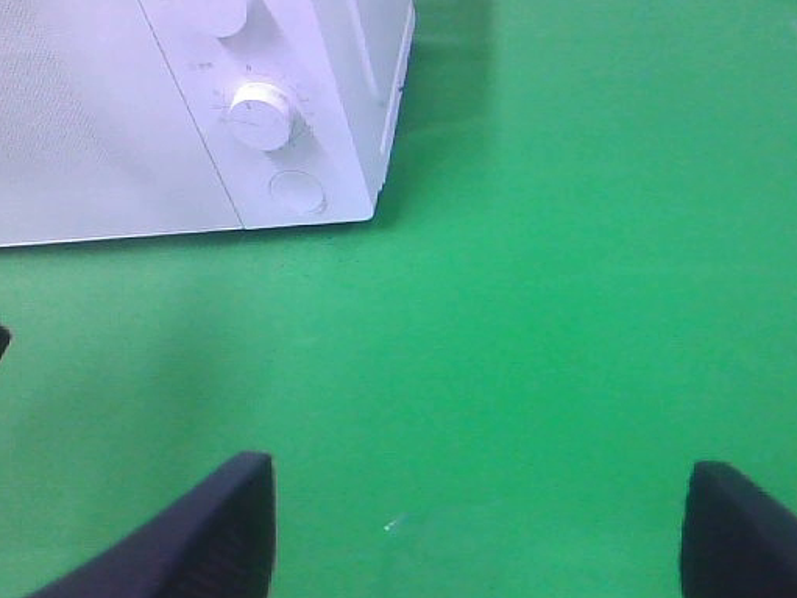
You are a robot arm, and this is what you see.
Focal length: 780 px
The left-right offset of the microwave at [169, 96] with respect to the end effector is 17.6 cm to the left.
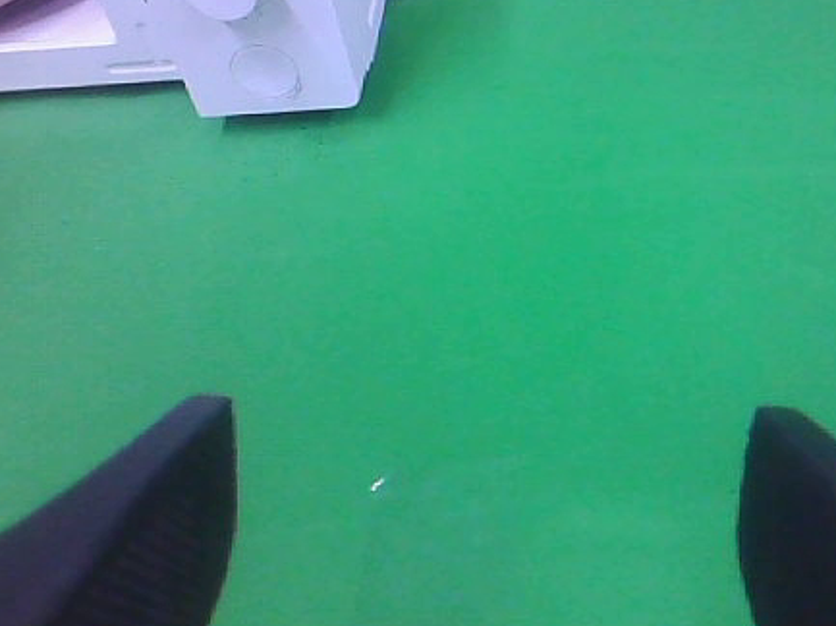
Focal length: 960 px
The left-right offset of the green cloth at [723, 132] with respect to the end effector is 12.9 cm to the right.
